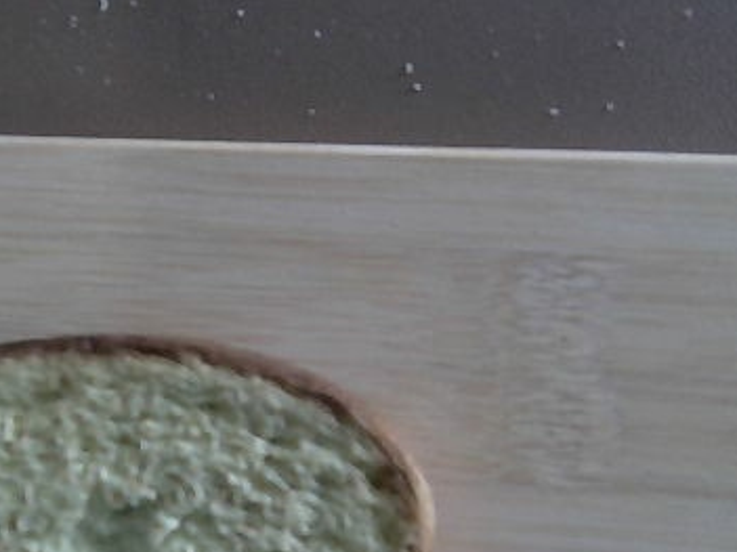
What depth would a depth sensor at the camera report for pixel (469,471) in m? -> about 0.163 meters
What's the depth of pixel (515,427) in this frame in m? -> about 0.164 meters
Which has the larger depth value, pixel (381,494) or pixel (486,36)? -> pixel (486,36)
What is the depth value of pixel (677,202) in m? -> about 0.166 meters
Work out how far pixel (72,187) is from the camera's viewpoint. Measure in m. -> about 0.168 meters
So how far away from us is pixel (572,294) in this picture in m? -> about 0.165 meters
